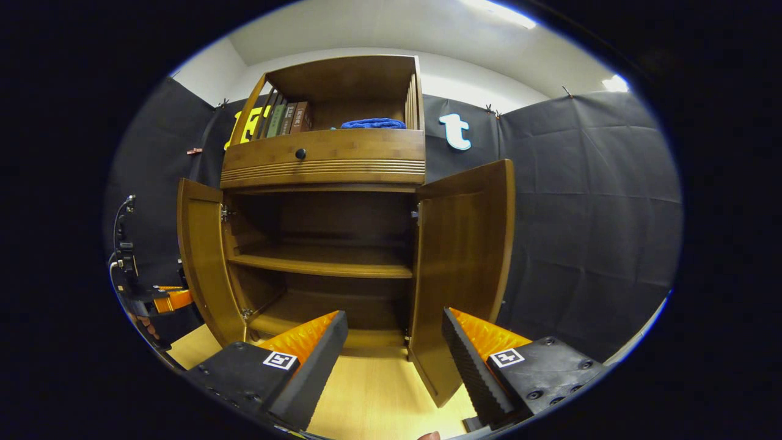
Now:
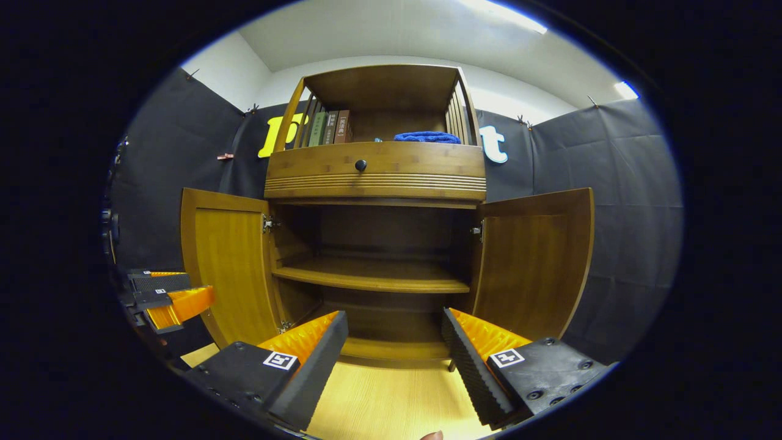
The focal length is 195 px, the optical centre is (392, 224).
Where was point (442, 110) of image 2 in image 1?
[401, 99]
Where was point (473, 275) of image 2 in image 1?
[414, 259]
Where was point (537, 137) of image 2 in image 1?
[505, 125]
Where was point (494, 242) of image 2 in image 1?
[428, 224]
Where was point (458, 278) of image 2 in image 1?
[404, 264]
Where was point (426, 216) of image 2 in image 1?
[381, 202]
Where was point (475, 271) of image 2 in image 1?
[415, 254]
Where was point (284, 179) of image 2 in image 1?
[236, 171]
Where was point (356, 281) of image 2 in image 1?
[304, 265]
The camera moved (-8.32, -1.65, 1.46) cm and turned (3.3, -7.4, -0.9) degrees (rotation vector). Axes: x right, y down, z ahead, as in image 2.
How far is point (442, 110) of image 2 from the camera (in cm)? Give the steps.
Match in image 1: (401, 99)
Lens distortion: too large to triangulate
Depth: about 73.2 cm
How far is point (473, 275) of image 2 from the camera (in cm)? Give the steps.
Match in image 1: (414, 259)
Lens distortion: too large to triangulate
Depth: about 42.1 cm
